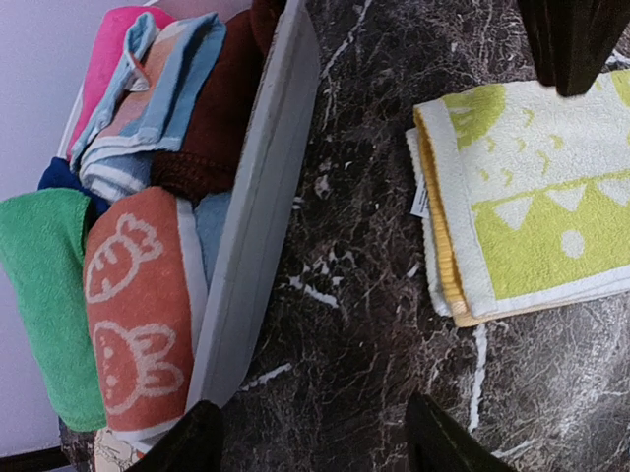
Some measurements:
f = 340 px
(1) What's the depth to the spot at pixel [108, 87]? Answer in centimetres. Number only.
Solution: 19.9
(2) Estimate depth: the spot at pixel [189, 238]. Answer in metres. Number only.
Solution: 0.183
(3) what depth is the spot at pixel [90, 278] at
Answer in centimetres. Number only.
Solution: 16.7
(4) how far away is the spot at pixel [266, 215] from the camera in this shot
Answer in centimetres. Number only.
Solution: 18.2
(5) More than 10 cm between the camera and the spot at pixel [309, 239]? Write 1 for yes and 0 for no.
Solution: 1
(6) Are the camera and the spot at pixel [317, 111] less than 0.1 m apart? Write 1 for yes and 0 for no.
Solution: 0
